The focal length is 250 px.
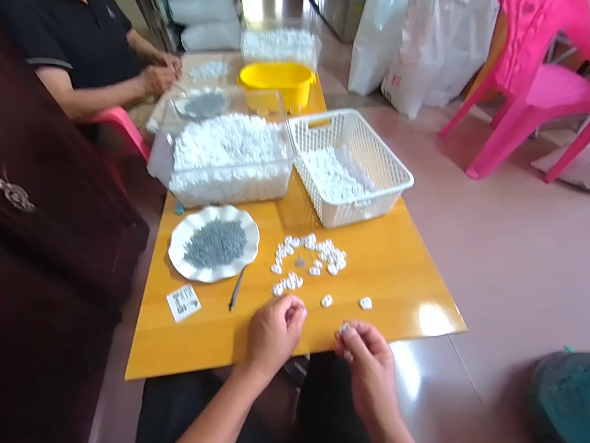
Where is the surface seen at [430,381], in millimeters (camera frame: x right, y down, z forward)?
(476, 559, 895)

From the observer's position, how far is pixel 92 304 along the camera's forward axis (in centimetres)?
85.9

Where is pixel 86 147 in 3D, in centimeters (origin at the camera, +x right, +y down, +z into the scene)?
(-66.7, -23.5, 81.6)

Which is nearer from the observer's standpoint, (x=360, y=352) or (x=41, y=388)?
(x=360, y=352)

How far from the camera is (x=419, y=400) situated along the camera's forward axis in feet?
2.942

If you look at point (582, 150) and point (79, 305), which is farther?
point (582, 150)

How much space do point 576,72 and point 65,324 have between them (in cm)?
254.1

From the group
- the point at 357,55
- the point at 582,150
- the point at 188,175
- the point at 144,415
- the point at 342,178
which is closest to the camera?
the point at 144,415

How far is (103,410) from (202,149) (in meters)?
0.867

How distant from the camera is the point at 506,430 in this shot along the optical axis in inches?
30.41

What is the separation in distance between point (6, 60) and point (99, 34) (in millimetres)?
403

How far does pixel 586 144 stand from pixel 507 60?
52.8cm

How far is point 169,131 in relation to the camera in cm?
69.3

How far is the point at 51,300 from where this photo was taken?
76.3 cm

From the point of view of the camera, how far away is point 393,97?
1.817 m

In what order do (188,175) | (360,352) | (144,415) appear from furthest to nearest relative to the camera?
(188,175)
(144,415)
(360,352)

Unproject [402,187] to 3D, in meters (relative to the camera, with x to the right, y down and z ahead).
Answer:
(0.233, -0.074, 0.554)

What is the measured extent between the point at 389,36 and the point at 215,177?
1733 mm

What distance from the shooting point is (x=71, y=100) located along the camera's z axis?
833 mm

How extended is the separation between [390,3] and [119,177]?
72.71 inches

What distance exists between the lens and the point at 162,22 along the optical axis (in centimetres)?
204.8

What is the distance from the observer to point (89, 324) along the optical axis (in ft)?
2.765

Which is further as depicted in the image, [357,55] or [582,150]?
[357,55]
